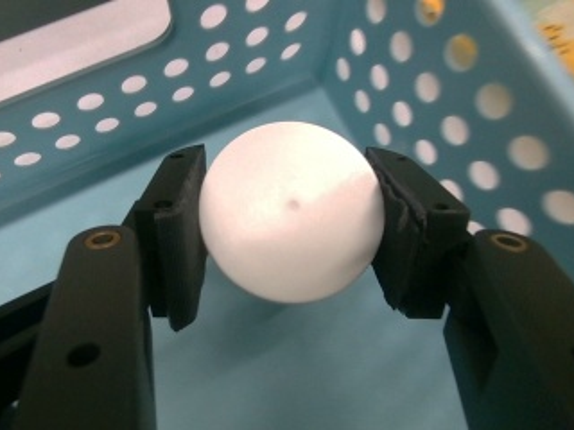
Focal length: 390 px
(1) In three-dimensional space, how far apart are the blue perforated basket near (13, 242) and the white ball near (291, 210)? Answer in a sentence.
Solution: The estimated distance from the white ball near (291, 210) to the blue perforated basket near (13, 242) is 4.9 in.
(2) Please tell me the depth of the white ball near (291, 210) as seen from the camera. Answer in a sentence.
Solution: The estimated depth of the white ball near (291, 210) from the camera is 3.0 in.
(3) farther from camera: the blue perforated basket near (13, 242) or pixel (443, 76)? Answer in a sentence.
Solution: Depth comparison of the blue perforated basket near (13, 242) and pixel (443, 76): the farther is the blue perforated basket near (13, 242).
